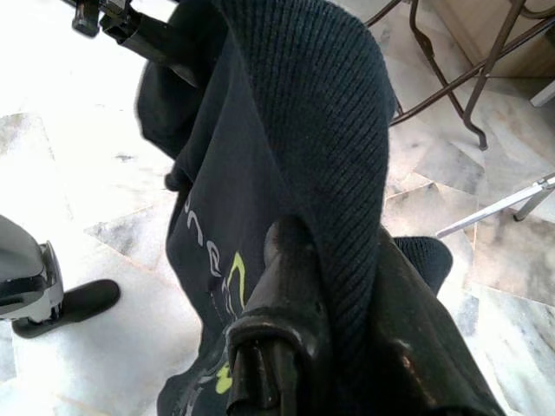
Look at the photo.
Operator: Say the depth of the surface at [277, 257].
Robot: 6.3 cm
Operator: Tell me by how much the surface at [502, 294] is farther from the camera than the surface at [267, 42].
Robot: 95.1 cm
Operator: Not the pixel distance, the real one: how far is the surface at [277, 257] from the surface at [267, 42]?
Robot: 4.0 cm
